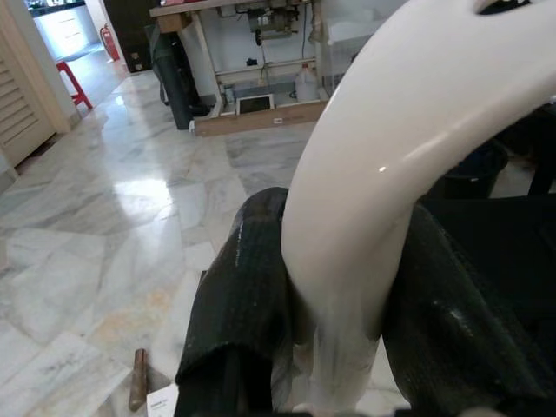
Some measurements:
Question: How far is the spot at pixel (x=294, y=263) from where the picture was taken? Give it in cm.
Answer: approx. 6.1 centimeters

Question: How far is the spot at pixel (x=465, y=154) from where the picture was taken? Give it in cm.
Answer: approx. 7.3 centimeters

Question: How far is the spot at pixel (x=512, y=55) from where the picture was taken? Give it in cm.
Answer: approx. 6.5 centimeters

Question: How far is the spot at pixel (x=497, y=68) from where the picture was taken? Give it in cm.
Answer: approx. 6.6 centimeters

Question: How far is the spot at pixel (x=508, y=82) from where the picture was taken? Give it in cm.
Answer: approx. 6.5 centimeters

Question: How far is the spot at pixel (x=96, y=340) from where the picture was taken? Give it in cm.
Answer: approx. 105.3 centimeters

Question: How far is it from the spot at pixel (x=294, y=263) over to the spot at pixel (x=497, y=68)? Give it in cm.
Answer: approx. 5.3 centimeters

Question: What is the true 3D distance from the spot at pixel (x=512, y=55) to the spot at pixel (x=96, y=340)? Give it in cm.
Answer: approx. 122.5 centimeters

